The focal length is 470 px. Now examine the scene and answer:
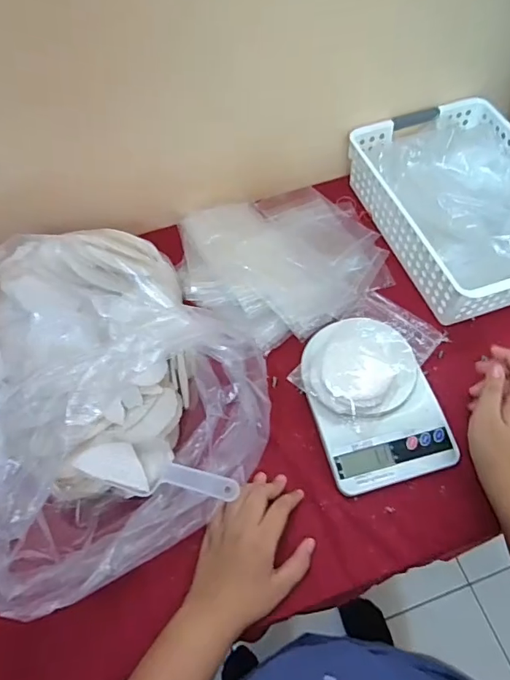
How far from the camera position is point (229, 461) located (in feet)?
1.56

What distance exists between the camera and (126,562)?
0.39 meters

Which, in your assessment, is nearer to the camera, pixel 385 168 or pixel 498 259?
pixel 498 259

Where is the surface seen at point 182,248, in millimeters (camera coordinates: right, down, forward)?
(-97, -122, 621)

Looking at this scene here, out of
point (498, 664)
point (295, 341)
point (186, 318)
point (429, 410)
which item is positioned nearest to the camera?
point (186, 318)

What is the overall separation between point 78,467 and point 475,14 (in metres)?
0.71

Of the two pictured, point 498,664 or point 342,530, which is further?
point 498,664

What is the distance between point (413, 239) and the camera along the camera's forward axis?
56.4 cm

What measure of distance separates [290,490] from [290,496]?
0.083ft

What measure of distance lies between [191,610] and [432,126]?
664 millimetres

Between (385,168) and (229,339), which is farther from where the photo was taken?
(385,168)

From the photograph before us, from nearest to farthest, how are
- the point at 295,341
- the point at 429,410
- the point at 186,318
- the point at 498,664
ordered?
the point at 186,318 < the point at 429,410 < the point at 295,341 < the point at 498,664

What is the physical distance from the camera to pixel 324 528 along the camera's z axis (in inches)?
18.20

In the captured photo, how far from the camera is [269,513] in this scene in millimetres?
435

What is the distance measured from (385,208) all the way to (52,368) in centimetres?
45.0

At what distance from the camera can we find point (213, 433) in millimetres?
480

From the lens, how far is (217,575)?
16.60 inches

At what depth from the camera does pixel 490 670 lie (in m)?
1.11

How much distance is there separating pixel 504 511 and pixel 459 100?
0.55 m

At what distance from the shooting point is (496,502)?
1.429 ft

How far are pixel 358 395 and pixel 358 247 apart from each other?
229 mm

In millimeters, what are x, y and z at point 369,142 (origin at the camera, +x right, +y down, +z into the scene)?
(160, -275, 643)

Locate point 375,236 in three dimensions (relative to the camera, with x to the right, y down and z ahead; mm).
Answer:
(165, -142, 638)
